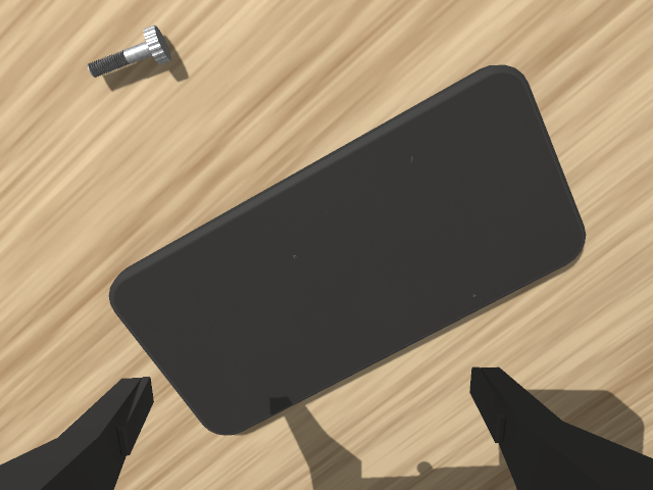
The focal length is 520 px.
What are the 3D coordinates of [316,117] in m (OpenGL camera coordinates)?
(-0.003, 0.038, -0.155)

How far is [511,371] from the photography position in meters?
0.189

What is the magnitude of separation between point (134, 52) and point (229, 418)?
0.117 m

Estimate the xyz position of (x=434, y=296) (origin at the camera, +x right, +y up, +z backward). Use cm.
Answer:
(3.4, -1.6, -16.8)

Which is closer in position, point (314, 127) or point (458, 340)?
point (314, 127)

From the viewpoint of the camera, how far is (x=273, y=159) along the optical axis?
0.519 ft

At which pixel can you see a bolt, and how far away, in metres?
[135, 53], 0.140 metres

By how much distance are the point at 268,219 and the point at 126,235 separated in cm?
4.6

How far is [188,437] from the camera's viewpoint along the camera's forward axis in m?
0.188

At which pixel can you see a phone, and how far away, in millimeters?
(356, 254), 161 millimeters

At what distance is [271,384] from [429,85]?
0.107 m

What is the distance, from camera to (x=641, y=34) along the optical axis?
0.154 m

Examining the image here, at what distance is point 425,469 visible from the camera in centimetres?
20.0

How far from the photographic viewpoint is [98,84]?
0.148 m

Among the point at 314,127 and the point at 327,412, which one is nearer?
the point at 314,127

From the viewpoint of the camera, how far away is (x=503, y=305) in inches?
7.08

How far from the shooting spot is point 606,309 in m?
0.183

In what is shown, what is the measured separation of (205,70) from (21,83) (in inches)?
2.00
